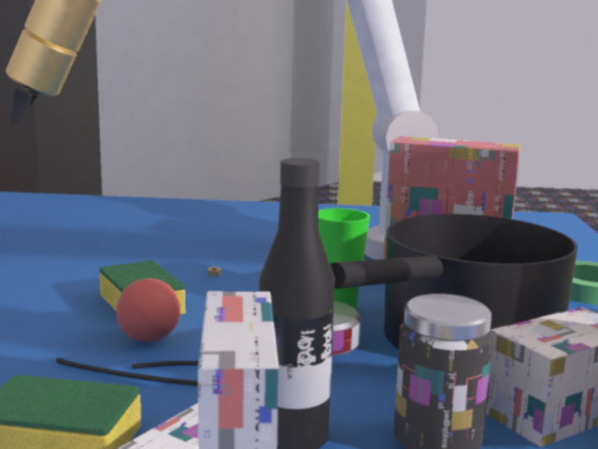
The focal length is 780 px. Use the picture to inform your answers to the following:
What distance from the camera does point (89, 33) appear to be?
249.3 cm

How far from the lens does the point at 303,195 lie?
584 millimetres

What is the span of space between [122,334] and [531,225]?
0.478 meters

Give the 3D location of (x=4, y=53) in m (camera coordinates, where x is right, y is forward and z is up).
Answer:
(-0.768, 2.030, 0.444)

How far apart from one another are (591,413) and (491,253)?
0.296 m

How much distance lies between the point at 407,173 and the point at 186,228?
1.423 ft

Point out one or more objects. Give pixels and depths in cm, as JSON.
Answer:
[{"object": "sponge", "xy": [56, 415], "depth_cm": 59.7}, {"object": "pot", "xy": [467, 279], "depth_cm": 75.1}, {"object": "ball", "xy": [148, 310], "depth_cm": 79.2}, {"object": "jar", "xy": [443, 373], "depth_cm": 59.3}]

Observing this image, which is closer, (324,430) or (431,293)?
(324,430)

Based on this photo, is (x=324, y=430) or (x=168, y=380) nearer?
(x=324, y=430)

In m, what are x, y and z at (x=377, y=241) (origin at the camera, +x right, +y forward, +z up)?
(0.113, 1.115, -0.025)

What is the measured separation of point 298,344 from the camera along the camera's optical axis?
59.8 centimetres

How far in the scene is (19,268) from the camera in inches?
41.34

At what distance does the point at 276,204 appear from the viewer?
1.456m

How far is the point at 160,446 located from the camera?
0.552 m

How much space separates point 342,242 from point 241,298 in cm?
49.1

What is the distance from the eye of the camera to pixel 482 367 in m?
0.601

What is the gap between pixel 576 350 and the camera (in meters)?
0.638
